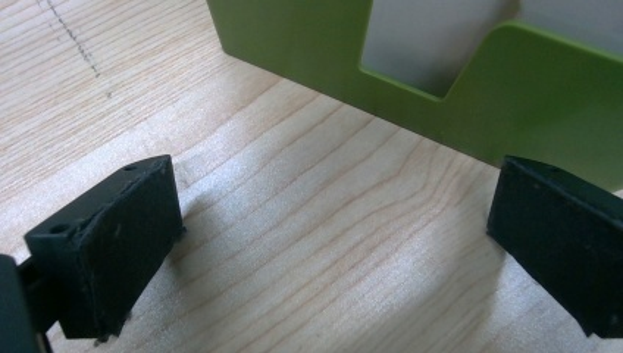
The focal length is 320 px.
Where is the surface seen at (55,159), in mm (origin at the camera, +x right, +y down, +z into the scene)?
(-84, -6, 104)

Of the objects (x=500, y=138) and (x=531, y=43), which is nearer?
(x=531, y=43)

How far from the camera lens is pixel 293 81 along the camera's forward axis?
0.115 m

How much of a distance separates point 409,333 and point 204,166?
7.7cm

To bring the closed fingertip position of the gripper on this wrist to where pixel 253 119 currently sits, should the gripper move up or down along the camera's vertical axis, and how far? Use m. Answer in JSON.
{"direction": "up", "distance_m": 0.021}

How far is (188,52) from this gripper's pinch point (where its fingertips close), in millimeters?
76

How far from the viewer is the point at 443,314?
8.7 centimetres

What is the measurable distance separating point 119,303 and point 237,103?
72mm

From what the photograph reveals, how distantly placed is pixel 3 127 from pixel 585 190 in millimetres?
168

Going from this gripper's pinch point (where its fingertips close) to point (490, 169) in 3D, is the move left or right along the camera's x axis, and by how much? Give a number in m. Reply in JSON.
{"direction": "right", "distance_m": 0.048}

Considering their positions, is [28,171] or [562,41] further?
[28,171]

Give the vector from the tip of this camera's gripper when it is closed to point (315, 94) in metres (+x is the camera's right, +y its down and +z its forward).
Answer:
(-0.009, -0.031, 0.002)

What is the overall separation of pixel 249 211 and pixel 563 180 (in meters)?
0.079

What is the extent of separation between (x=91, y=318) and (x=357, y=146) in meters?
0.082

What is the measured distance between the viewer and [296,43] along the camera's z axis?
97 mm

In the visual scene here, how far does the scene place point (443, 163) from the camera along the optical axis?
0.340 feet

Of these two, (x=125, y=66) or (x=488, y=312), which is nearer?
(x=488, y=312)

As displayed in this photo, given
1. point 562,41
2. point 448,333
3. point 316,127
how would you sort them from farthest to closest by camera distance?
point 316,127 > point 448,333 > point 562,41

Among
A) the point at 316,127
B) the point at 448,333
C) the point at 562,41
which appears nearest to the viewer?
the point at 562,41

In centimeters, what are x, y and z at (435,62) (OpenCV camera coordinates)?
(3.3, -3.0, 8.4)

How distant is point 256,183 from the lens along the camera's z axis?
0.331 feet

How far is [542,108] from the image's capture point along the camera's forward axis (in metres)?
0.076

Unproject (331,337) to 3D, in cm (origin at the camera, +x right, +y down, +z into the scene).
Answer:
(0.5, 4.3, 8.4)

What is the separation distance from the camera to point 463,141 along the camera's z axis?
0.100 metres

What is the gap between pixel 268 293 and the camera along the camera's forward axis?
88 millimetres

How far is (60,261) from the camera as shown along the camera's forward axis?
0.054 m

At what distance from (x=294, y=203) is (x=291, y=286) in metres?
0.024
